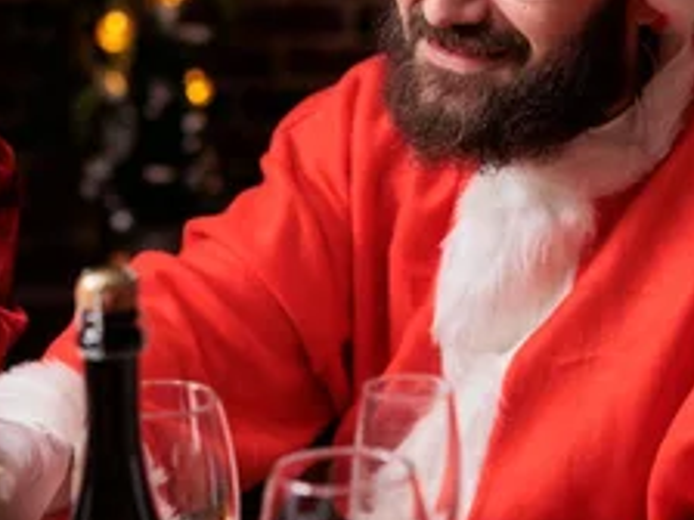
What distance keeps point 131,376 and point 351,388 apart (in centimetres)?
96

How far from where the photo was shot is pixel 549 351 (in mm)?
2002

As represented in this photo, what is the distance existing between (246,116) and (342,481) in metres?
3.55

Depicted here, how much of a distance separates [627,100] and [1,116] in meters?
2.75

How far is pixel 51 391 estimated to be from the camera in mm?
1858

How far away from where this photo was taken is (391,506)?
122 cm

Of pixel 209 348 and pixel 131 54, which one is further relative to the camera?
pixel 131 54

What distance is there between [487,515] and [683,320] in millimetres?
236

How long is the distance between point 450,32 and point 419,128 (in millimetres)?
92

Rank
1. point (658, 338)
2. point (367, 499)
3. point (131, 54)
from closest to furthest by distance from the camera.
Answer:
1. point (367, 499)
2. point (658, 338)
3. point (131, 54)

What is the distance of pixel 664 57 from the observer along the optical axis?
2.16m

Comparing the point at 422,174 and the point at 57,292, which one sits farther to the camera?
the point at 57,292

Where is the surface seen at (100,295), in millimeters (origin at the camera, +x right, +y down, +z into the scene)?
(-134, 19, 1237)

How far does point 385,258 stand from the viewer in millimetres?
2204

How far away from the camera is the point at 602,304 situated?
6.59 feet

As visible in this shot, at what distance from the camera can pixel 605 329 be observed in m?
2.01

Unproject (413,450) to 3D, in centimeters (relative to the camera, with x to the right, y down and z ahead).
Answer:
(4, 11, 133)

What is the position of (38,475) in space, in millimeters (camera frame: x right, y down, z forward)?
(-228, 159, 1688)

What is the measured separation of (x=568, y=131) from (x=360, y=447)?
0.80 meters

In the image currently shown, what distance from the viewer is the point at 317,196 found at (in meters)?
2.20

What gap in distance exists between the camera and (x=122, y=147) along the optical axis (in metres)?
4.28

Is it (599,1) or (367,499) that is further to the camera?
(599,1)

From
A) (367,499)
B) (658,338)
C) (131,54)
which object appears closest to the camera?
(367,499)
